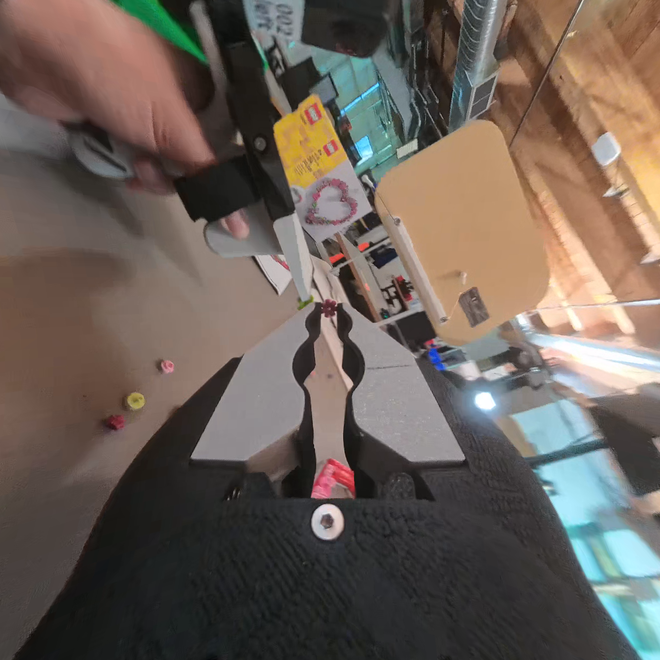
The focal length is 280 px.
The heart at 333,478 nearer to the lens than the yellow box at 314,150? Yes
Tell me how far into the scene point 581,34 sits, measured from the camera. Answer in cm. 260.1 cm
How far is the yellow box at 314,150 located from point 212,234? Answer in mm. 354 mm
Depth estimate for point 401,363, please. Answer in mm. 93 mm
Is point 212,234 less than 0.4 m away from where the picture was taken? Yes
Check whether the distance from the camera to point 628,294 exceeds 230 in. No
